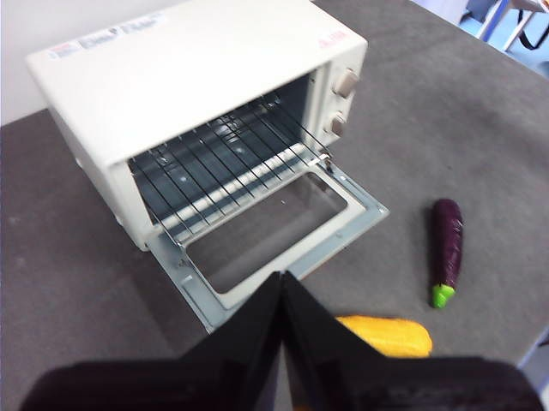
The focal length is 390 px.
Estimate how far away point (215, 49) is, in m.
0.467
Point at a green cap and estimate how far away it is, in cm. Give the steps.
Position in the image: (443, 291)
Edge pixels: (443, 284), (443, 306)
Size in the image = 306 - 284 = 22 px
True size ≈ 2.9 cm
Depth = focal length * true size / size in the image = 390 * 2.9 / 22 = 51.4 cm
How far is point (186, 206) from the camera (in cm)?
54.3
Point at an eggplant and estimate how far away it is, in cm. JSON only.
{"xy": [447, 214], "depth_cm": 55.5}
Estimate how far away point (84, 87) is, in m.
0.417
